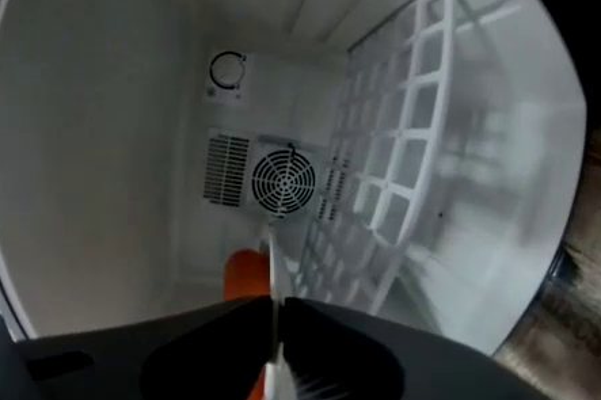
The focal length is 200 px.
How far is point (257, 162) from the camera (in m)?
0.238
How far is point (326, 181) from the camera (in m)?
0.233
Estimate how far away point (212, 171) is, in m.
0.238
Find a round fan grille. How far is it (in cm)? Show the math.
Pixel: (284, 176)
Opposite edges: (261, 204), (306, 159)
Apparent size = √((306 − 261)² + (204 − 159)²) = 64 px
True size ≈ 7.7 cm
Depth = focal length × true size / apparent size = 200 × 7.7 / 64 = 24.1 cm
